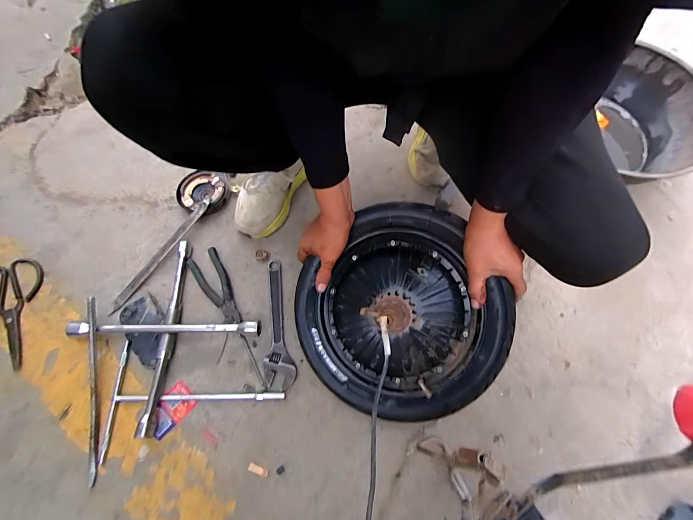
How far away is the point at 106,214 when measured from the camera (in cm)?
70.0

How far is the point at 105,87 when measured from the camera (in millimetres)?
302

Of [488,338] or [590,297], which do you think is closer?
[488,338]

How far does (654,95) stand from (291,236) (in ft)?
2.920

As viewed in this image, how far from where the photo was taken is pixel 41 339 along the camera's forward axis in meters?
0.587

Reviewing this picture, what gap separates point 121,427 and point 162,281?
26.0 centimetres

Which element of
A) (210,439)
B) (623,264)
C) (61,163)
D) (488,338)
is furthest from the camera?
(61,163)

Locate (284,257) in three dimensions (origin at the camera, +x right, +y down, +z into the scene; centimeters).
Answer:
(-12.9, -0.6, 67.2)

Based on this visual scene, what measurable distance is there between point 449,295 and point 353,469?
0.328 metres

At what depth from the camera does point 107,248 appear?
2.168 ft

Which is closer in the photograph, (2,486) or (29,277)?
(2,486)

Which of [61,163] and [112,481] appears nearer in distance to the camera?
[112,481]

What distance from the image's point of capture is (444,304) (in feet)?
1.617

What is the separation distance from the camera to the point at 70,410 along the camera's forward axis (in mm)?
545

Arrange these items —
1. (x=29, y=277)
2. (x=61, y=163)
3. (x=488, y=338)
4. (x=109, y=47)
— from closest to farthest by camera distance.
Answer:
1. (x=109, y=47)
2. (x=488, y=338)
3. (x=29, y=277)
4. (x=61, y=163)

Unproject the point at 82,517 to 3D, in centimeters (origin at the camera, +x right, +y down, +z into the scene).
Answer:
(-39.9, 38.9, 49.2)

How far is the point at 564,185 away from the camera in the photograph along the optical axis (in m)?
0.390

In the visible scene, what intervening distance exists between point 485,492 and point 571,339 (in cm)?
39.5

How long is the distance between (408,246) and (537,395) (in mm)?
368

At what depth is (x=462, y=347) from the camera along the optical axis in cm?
49.7

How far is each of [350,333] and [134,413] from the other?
1.284 feet

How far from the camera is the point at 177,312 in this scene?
61.0 cm

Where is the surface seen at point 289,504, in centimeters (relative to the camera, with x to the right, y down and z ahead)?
(-9.0, 38.8, 51.5)
